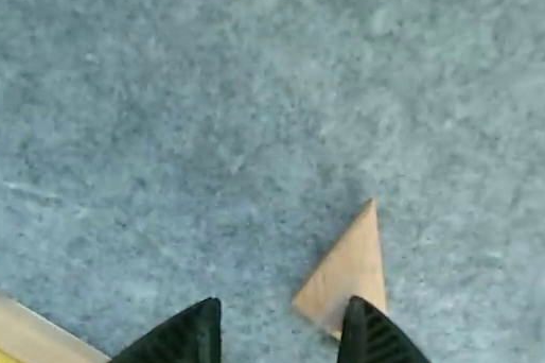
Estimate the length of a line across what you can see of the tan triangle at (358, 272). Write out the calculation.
True size ≈ 1.9 cm
Endpoints: (329, 250), (385, 294)
Size in the image = √((385 - 329)² + (294 - 250)²) = 71 px
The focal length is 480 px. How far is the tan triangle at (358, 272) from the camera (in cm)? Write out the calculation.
Depth = focal length · true size / size in the image = 480 · 1.9 / 71 = 12.8 cm
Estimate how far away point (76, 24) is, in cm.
12.8
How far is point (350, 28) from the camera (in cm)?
12.5
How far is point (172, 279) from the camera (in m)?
0.134
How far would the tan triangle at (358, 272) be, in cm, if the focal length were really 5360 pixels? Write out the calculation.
Depth = focal length · true size / size in the image = 5360 · 1.9 / 71 = 143.4 cm
